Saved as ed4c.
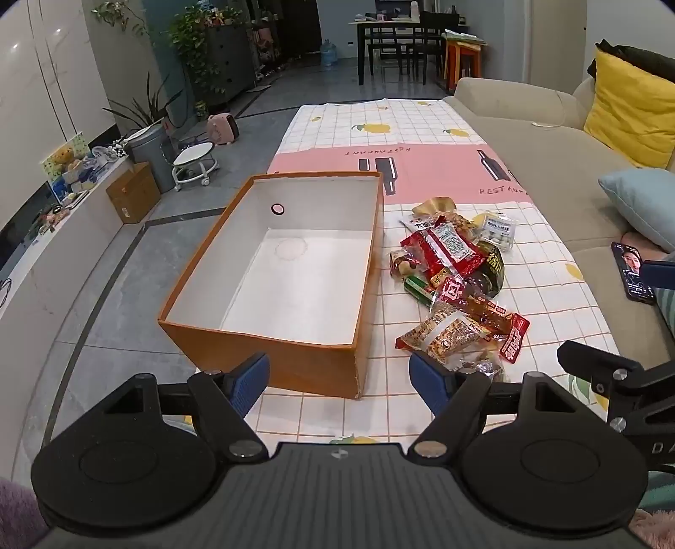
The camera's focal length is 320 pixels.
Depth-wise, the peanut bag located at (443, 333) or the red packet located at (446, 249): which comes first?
The nearer one is the peanut bag.
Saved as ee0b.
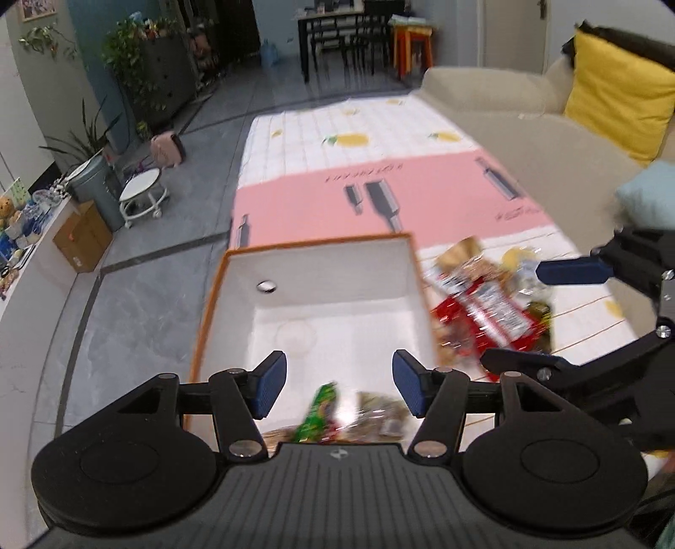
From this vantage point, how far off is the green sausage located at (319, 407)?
Somewhere near 12.1 inches.
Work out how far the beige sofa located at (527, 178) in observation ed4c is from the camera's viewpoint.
About 24.4 inches.
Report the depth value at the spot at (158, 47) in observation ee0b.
79.8 inches or so.
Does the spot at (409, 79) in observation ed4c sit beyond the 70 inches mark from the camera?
yep
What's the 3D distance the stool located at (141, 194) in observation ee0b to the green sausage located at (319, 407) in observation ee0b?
Just about 58.3 inches.
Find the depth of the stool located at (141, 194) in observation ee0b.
I'd say 50.8 inches.
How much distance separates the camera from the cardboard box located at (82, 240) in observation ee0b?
Looks like 44.7 inches.
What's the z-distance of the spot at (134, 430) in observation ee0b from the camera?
Its depth is about 2.2 inches.
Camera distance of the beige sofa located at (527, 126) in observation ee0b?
Approximately 29.3 inches.
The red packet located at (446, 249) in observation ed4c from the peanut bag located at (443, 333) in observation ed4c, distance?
It comes to 5.8 inches.
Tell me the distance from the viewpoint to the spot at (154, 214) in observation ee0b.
Maybe 53.7 inches.
